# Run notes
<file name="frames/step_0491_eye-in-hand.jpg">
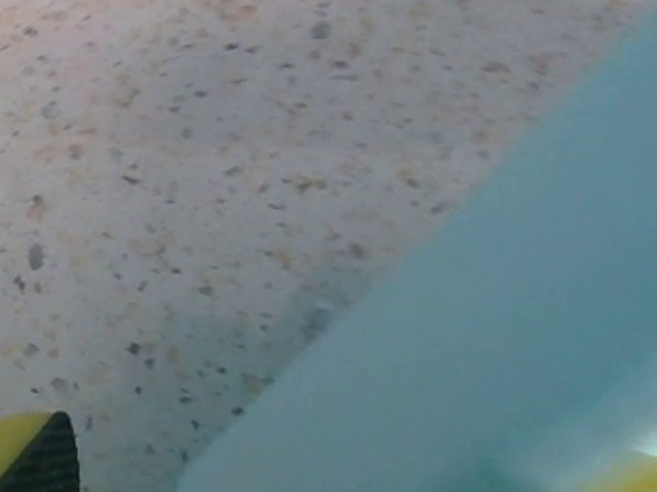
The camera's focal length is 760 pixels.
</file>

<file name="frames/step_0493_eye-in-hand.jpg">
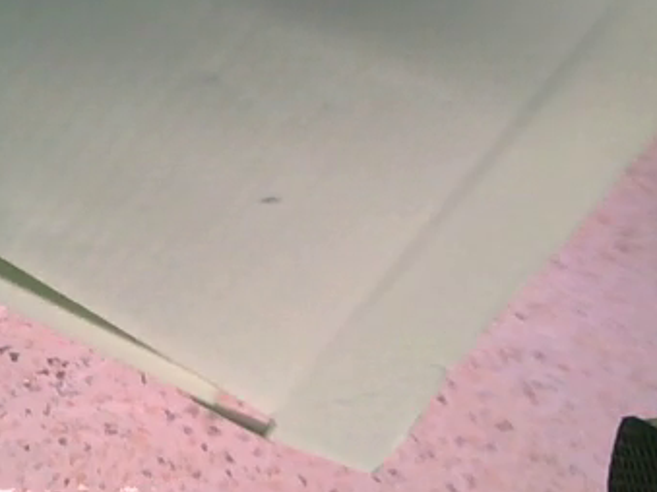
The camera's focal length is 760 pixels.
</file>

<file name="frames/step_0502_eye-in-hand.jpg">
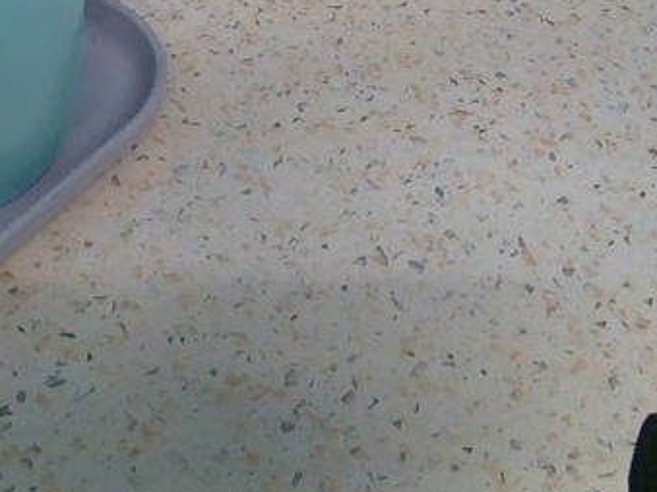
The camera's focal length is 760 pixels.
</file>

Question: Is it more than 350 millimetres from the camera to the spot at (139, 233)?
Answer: No

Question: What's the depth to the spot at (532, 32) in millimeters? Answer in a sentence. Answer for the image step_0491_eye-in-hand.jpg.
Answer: The depth of the spot at (532, 32) is 191 millimetres.

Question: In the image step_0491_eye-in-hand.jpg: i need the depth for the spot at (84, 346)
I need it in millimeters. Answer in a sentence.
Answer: As far as I can tell, the spot at (84, 346) is 160 millimetres from the camera.

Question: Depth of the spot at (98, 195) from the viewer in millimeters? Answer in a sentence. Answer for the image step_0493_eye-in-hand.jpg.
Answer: Relative to the camera, the spot at (98, 195) sits at a depth of 112 millimetres.

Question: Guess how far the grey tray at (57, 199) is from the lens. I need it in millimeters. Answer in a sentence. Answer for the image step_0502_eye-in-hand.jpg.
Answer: From where the picture was taken, the grey tray at (57, 199) is about 179 millimetres away.

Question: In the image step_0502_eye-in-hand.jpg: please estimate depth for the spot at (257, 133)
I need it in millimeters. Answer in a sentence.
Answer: The depth of the spot at (257, 133) is 217 millimetres.

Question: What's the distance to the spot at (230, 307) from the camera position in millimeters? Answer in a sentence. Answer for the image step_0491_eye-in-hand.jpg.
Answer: The camera sees the spot at (230, 307) at a depth of 167 millimetres.

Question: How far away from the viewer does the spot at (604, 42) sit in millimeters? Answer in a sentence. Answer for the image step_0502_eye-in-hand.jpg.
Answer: Looking through the camera, the spot at (604, 42) is about 264 millimetres away.

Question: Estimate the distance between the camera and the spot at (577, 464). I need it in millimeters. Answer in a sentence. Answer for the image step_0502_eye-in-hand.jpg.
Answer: From the lens, the spot at (577, 464) is about 180 millimetres away.

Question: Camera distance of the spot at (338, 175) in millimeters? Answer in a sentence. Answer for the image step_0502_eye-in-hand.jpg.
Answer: The photo places the spot at (338, 175) at a depth of 214 millimetres.

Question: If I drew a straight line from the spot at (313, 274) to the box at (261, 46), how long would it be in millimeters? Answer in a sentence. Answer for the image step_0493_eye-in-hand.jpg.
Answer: Taking depth into account, the spot at (313, 274) and the box at (261, 46) are 39 millimetres apart.

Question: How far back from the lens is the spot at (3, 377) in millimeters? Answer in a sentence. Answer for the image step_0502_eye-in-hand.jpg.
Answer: The z-distance from the camera to the spot at (3, 377) is 167 millimetres.

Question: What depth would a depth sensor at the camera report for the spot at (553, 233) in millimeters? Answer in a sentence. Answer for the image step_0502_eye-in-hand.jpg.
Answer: Relative to the camera, the spot at (553, 233) sits at a depth of 215 millimetres.

